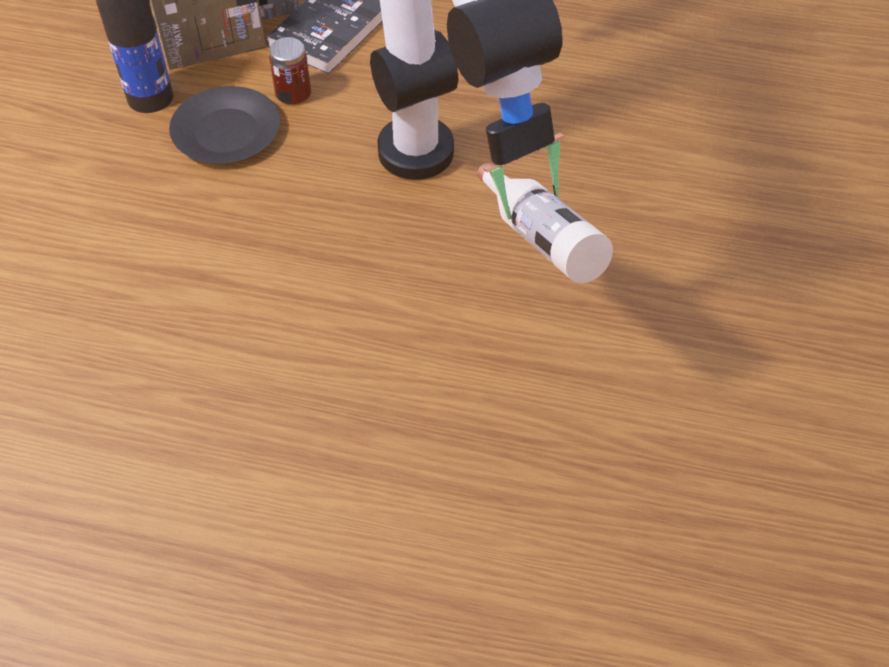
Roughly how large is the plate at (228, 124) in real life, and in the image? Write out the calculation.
Actual size ~ 20.2 cm
Opposite edges: (169, 124), (279, 124)
Apparent size = 279 - 169 = 110 px
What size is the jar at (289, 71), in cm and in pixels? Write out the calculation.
Actual size ~ 12.2 cm
Opposite edges: (285, 37), (294, 103)
Apparent size = sqrt((294 - 285)**2 + (103 - 37)**2) = 67 px
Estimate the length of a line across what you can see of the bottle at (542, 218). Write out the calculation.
Actual size ~ 7.1 cm
Opposite edges: (525, 238), (558, 200)
Apparent size = sqrt((558 - 525)**2 + (238 - 200)**2) = 50 px
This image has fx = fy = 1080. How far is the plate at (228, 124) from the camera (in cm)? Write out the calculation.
Depth = focal length * actual size / apparent size = 1080 * 20.2 / 110 = 198.3 cm
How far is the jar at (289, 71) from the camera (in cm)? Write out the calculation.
Depth = focal length * actual size / apparent size = 1080 * 12.2 / 67 = 196.7 cm
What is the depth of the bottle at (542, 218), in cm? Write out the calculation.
Depth = focal length * actual size / apparent size = 1080 * 7.1 / 50 = 153.4 cm
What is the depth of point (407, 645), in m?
1.442
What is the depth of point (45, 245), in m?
1.845
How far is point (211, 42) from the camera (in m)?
2.088
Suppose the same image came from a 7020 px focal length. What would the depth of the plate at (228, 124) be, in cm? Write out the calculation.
Depth = focal length * actual size / apparent size = 7020 * 20.2 / 110 = 1289.1 cm
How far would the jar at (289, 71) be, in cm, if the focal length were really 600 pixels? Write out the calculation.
Depth = focal length * actual size / apparent size = 600 * 12.2 / 67 = 109.3 cm
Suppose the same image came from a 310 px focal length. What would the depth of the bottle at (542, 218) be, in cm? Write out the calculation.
Depth = focal length * actual size / apparent size = 310 * 7.1 / 50 = 44.0 cm
